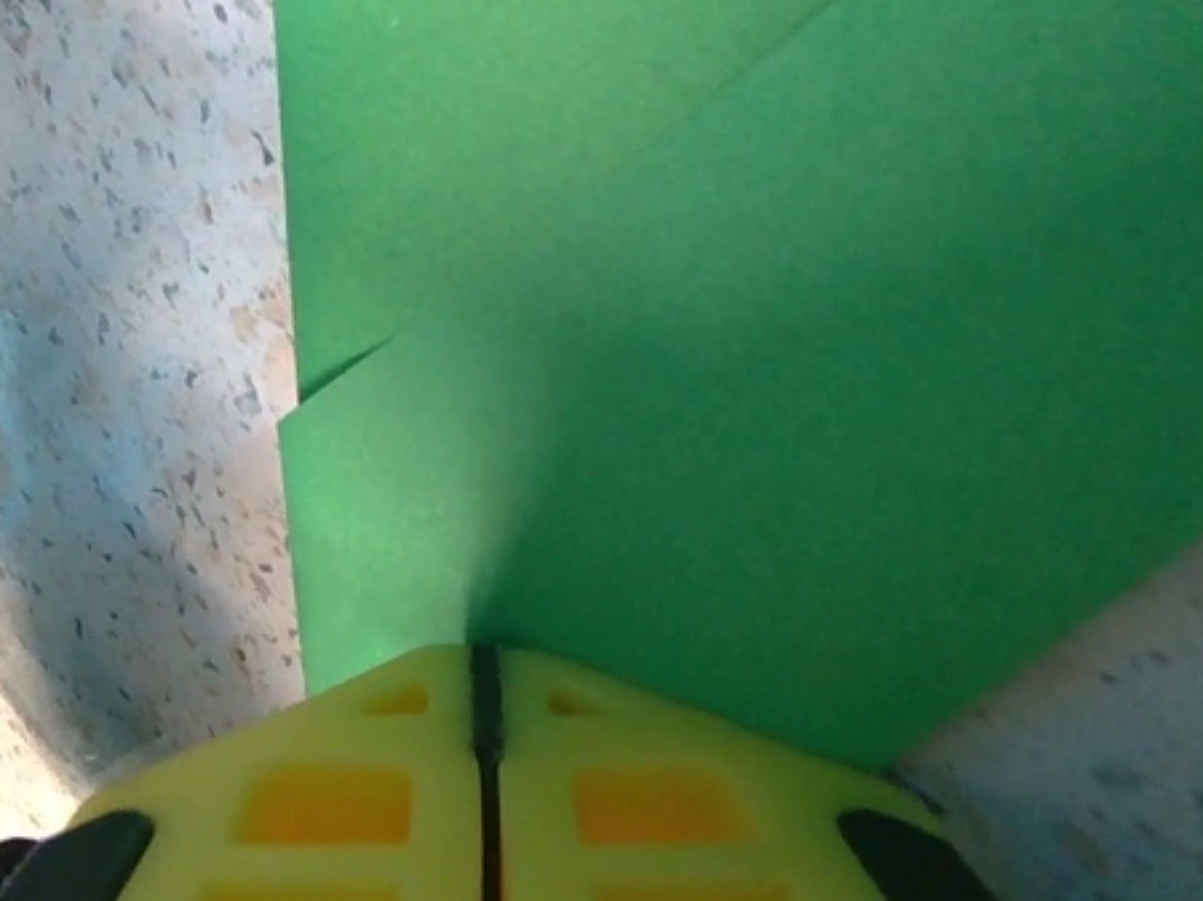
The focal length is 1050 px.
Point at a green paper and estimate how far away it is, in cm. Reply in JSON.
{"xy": [945, 324], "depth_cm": 5.6}
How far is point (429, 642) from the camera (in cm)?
9.6
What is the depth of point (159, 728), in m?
0.153
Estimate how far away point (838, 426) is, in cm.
6.2
